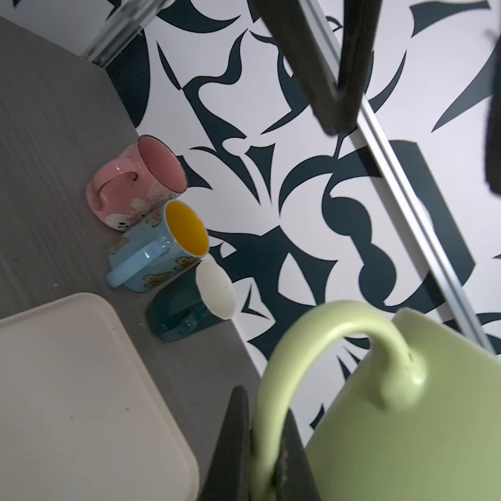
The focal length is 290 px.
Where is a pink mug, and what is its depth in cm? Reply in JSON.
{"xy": [141, 179], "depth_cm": 37.2}
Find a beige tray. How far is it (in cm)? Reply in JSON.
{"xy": [31, 420], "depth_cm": 25.4}
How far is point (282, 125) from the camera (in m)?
0.560
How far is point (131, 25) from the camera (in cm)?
58.4
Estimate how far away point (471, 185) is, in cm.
49.0
